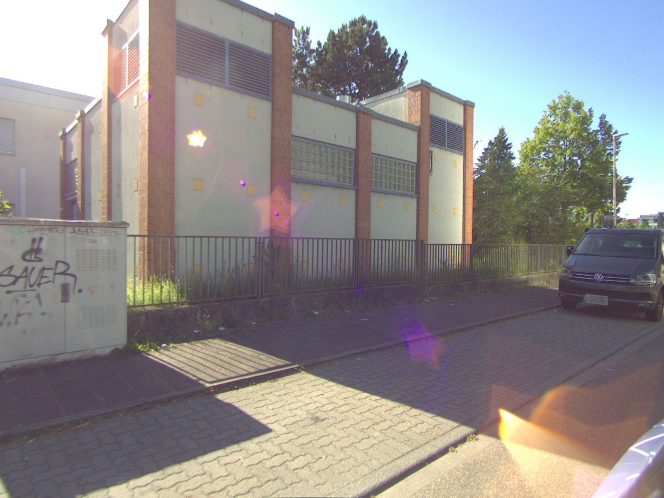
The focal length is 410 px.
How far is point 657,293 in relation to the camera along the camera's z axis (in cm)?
866

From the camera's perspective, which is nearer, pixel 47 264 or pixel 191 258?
pixel 47 264

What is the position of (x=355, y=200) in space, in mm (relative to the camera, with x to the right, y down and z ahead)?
(613, -1250, 11023)

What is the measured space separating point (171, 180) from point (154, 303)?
2.56 meters

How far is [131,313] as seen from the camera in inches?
223

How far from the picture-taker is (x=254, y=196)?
8.91m

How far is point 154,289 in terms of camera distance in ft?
20.6

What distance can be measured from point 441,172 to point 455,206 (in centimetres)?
141

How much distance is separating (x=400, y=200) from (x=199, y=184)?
6.39 metres

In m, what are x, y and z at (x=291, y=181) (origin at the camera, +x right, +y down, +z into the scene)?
(-0.93, -1.49, 9.39)

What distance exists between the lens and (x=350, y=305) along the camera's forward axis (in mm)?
8671

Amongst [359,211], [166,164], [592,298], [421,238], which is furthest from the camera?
[421,238]

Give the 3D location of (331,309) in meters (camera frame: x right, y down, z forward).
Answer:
(-0.01, 1.18, 8.28)

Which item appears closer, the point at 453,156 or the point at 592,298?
the point at 592,298

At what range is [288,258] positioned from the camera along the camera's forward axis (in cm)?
936

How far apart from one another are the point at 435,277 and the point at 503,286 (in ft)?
11.1

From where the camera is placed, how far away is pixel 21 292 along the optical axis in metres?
4.27

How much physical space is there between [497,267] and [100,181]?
11726 millimetres

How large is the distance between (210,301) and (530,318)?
20.9 feet

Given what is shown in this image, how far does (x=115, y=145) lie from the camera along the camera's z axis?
9.04 metres

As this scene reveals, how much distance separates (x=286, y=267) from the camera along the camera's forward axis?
28.6 feet

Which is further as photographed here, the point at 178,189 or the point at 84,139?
the point at 84,139

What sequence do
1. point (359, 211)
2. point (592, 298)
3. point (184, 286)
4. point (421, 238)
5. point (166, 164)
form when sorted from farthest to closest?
1. point (421, 238)
2. point (359, 211)
3. point (592, 298)
4. point (166, 164)
5. point (184, 286)
